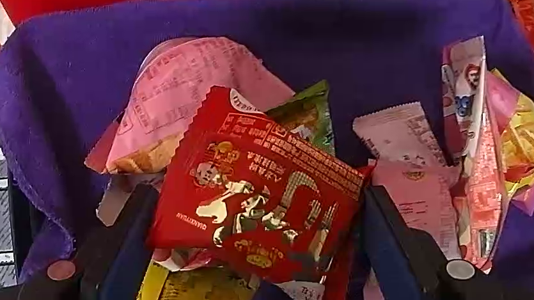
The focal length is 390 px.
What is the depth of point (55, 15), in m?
0.183
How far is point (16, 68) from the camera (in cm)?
16.7
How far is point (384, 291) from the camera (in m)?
0.086
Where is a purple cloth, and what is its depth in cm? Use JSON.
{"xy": [279, 45], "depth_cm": 22.7}
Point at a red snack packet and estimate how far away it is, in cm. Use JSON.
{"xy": [260, 198], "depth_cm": 9.7}
